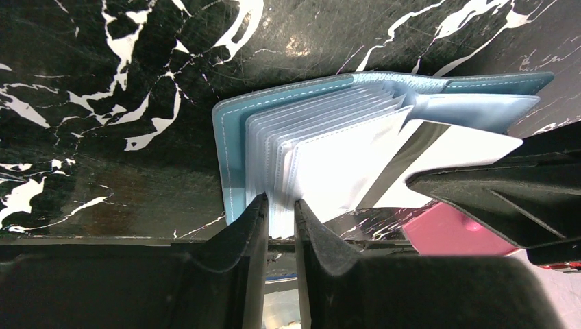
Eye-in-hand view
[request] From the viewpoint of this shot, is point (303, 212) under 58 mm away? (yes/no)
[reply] no
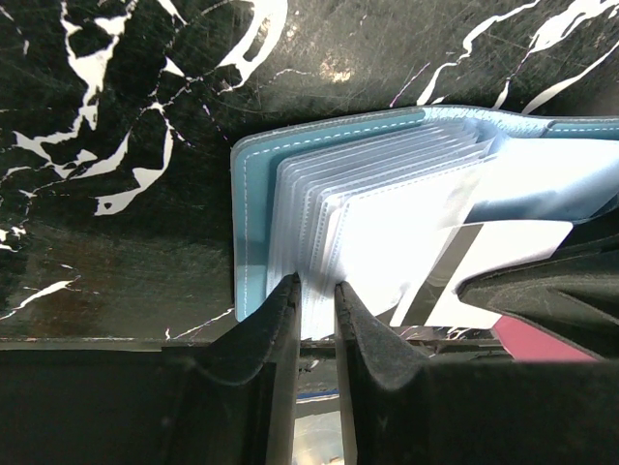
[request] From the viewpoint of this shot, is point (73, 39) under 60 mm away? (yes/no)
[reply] no
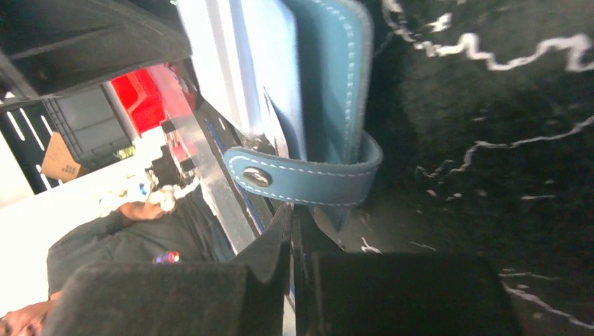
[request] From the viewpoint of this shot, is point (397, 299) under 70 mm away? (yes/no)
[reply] yes
